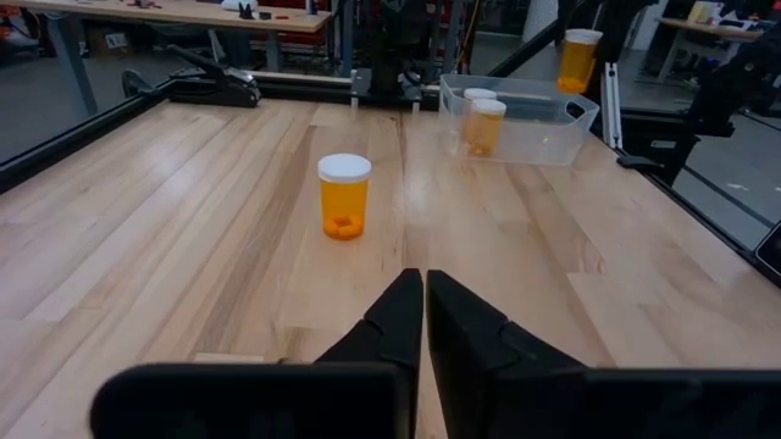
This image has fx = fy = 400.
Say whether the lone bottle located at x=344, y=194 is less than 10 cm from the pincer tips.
No.

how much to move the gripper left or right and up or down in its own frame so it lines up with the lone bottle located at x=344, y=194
Left 5.3 cm / down 3.8 cm.

